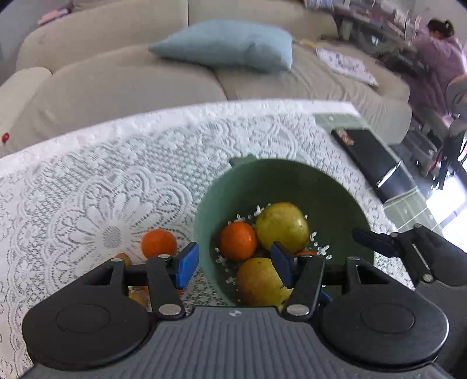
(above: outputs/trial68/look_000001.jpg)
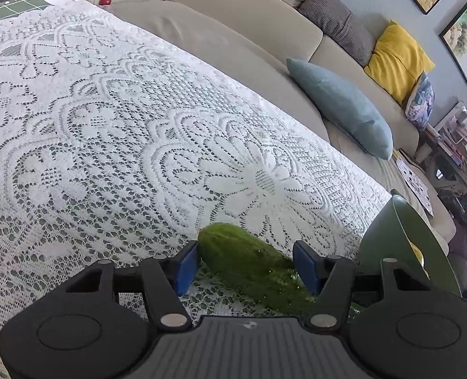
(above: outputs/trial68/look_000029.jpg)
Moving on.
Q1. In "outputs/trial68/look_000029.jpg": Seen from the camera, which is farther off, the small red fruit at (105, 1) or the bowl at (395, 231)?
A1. The small red fruit.

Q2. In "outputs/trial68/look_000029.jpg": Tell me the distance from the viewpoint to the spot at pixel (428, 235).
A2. About 307 mm.

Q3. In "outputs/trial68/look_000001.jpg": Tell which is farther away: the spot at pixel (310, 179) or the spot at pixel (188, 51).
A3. The spot at pixel (188, 51).

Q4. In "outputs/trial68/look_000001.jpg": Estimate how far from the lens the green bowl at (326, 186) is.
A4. About 262 mm.

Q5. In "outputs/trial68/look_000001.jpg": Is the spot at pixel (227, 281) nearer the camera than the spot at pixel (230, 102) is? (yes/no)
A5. Yes.

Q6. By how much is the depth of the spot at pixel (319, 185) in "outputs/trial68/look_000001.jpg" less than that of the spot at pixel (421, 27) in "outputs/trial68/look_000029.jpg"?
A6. 754 mm.

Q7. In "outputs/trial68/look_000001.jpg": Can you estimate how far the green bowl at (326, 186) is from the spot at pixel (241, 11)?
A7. About 1131 mm.

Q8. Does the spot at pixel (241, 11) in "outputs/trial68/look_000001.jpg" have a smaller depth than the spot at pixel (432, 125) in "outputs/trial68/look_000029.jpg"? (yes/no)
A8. Yes.

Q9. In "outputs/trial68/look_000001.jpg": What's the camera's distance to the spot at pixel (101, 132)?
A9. About 385 mm.

